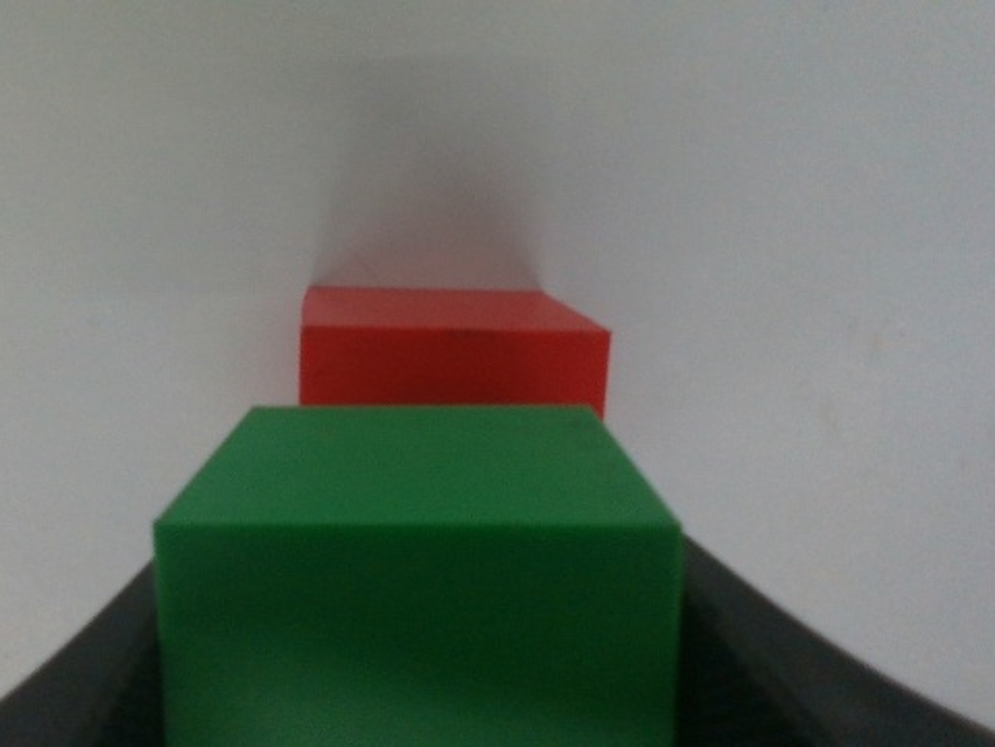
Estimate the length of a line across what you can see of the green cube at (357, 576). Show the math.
Physical size ≈ 5.1 cm
Opposite edges: (156, 576), (683, 576)
Size in the image = 683 − 156 = 527 px
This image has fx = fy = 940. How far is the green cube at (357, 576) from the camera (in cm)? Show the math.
Depth = focal length × physical size / size in the image = 940 × 5.1 / 527 = 9.1 cm
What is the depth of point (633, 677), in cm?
9.2
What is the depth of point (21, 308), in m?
0.188
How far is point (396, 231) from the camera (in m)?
0.190
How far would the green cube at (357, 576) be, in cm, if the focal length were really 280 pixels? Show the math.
Depth = focal length × physical size / size in the image = 280 × 5.1 / 527 = 2.7 cm
